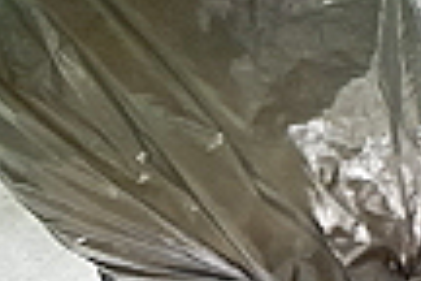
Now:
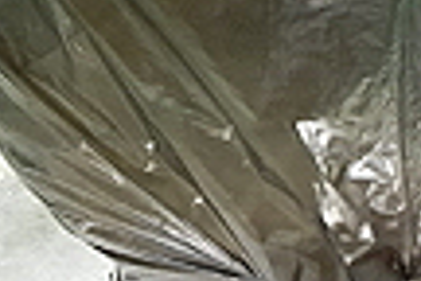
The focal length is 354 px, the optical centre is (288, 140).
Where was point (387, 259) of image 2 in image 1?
moved
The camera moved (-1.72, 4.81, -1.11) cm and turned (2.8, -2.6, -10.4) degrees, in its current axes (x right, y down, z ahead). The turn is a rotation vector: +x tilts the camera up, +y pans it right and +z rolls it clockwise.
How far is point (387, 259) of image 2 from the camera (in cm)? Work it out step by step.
Match in image 1: it moved, so can't triangulate
Estimated depth ≈ 13.9 cm
